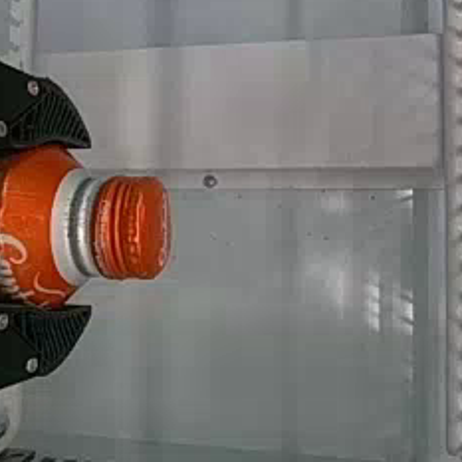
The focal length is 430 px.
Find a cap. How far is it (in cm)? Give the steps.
Position in the image: (131, 219)
Endpoints: (130, 177), (130, 278)
Span in the image = 278 - 177 = 101 px
Real span ≈ 3.6 cm
Depth = focal length · real span / span in the image = 430 · 3.6 / 101 = 15.3 cm
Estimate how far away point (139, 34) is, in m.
0.31
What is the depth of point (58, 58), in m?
0.30
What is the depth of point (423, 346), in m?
0.28
